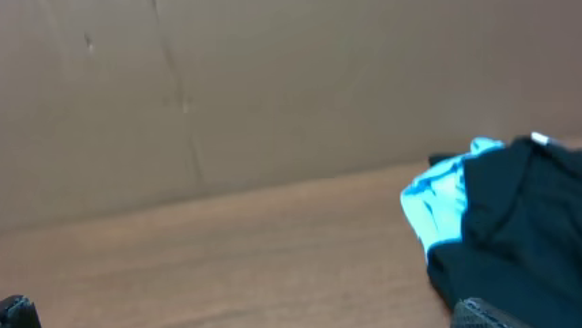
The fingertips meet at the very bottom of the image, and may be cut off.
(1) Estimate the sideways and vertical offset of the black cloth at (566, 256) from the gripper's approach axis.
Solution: 25.0 centimeters to the right, then 13.8 centimeters down
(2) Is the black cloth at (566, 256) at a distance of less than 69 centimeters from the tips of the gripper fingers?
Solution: yep
